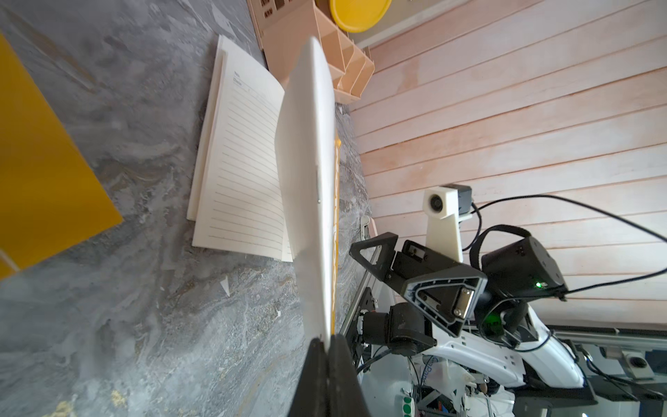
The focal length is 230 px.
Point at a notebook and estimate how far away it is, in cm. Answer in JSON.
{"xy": [235, 207], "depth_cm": 26.1}
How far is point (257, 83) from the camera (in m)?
0.291
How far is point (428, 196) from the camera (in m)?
0.284
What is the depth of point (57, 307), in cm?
13.9
